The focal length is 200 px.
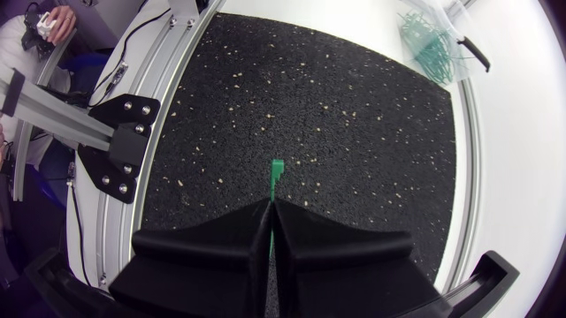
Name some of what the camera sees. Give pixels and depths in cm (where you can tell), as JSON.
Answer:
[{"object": "mat", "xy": [336, 115], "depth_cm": 30.4}, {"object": "tie", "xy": [277, 174]}]

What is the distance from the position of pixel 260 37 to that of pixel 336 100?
0.175m

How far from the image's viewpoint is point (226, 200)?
0.871 ft

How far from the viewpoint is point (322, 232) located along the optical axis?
0.052 meters

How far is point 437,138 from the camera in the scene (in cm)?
32.2

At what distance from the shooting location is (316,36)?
33.2 centimetres

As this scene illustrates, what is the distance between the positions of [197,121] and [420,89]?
444 millimetres

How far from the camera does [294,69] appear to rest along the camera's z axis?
1.027 ft

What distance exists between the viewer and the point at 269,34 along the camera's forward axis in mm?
324

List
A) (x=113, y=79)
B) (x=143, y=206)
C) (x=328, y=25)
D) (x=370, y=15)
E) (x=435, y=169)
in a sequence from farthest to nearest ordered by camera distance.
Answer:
1. (x=370, y=15)
2. (x=328, y=25)
3. (x=435, y=169)
4. (x=113, y=79)
5. (x=143, y=206)

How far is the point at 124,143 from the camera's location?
20.2cm

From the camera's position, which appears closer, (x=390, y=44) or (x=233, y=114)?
(x=233, y=114)

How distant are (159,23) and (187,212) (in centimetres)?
39.6

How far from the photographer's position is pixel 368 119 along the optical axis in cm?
30.9

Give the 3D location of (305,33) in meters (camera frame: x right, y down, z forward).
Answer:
(0.058, -0.219, 0.332)

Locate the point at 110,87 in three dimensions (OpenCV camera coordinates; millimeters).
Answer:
(-312, -119, 275)

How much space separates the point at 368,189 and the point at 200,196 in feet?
0.826
